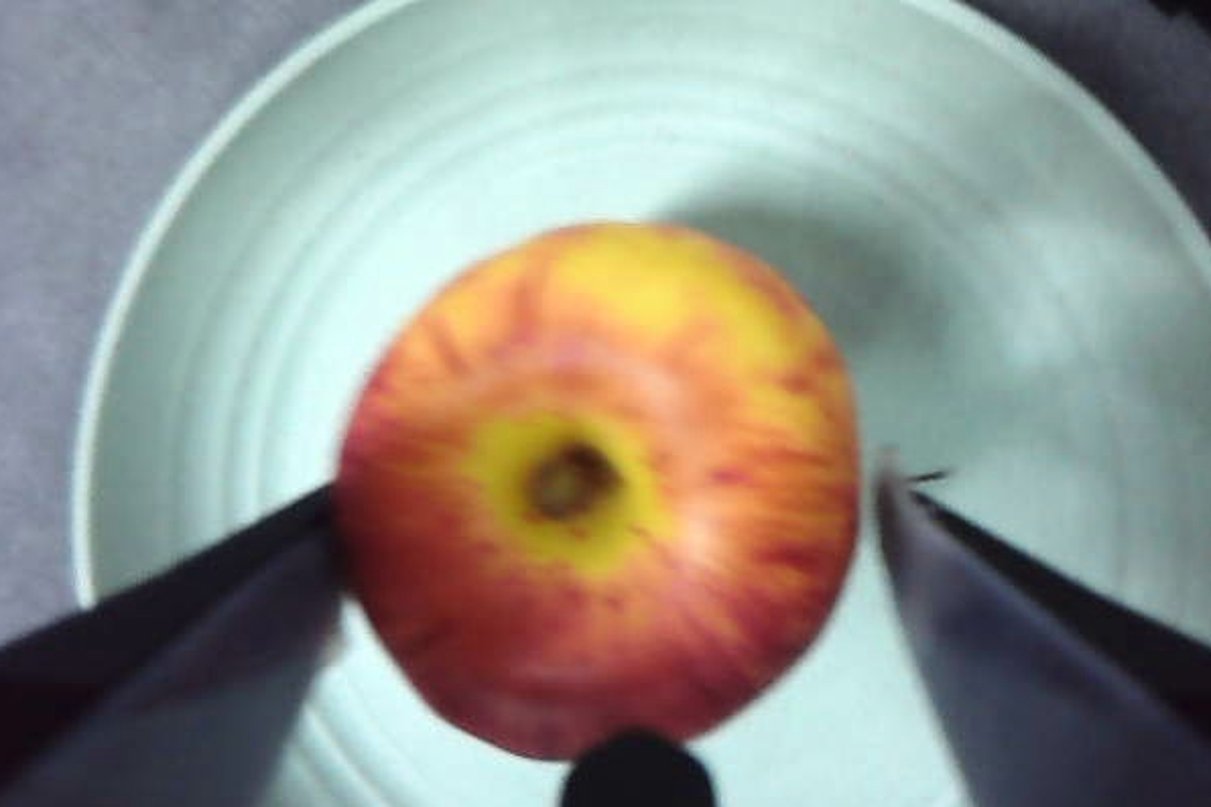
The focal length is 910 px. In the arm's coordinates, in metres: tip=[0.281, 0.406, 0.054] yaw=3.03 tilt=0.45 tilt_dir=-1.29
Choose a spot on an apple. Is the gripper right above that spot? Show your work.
Apple: at (596, 486)
Going straight down, the gripper lands at: (622, 499)
Error right in the image ≈ 0.000 m
Error up in the image ≈ 0.005 m
Image right, in the arm's axes = (cos(yaw), sin(yaw)) = (cos(3.03), sin(3.03)) = (-0.994, 0.111)
Image up, in the arm's axes = (-sin(yaw), cos(yaw)) = (-0.111, -0.994)
Move = error right × image right + error up × image up = 0.000 × (-0.994, 0.111) + 0.005 × (-0.111, -0.994) = (-0.001, -0.005) m
Goal = tip + move = (0.281, 0.406) + (-0.001, -0.005) = (0.280, 0.401) m
Distance to move = √((-0.001)² + (-0.005)²) = 0.005 m
Lined up (within 0.02 m)? 0.005 < 0.02, so yes
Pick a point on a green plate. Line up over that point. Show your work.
Green plate: at (1035, 314)
Going straight down, the gripper lands at: (622, 499)
Error right in the image ≈ 0.064 m
Error up in the image ≈ 0.029 m
Image right, in the arm's axes = (cos(yaw), sin(yaw)) = (cos(3.03), sin(3.03)) = (-0.994, 0.111)
Image up, in the arm's axes = (-sin(yaw), cos(yaw)) = (-0.111, -0.994)
Move = error right × image right + error up × image up = 0.064 × (-0.994, 0.111) + 0.029 × (-0.111, -0.994) = (-0.067, -0.022) m
Goal = tip + move = (0.281, 0.406) + (-0.067, -0.022) = (0.214, 0.384) m
Distance to move = √((-0.067)² + (-0.022)²) = 0.071 m
Lined up before moving (within 0.02 m)? 0.071 ≥ 0.02, so no
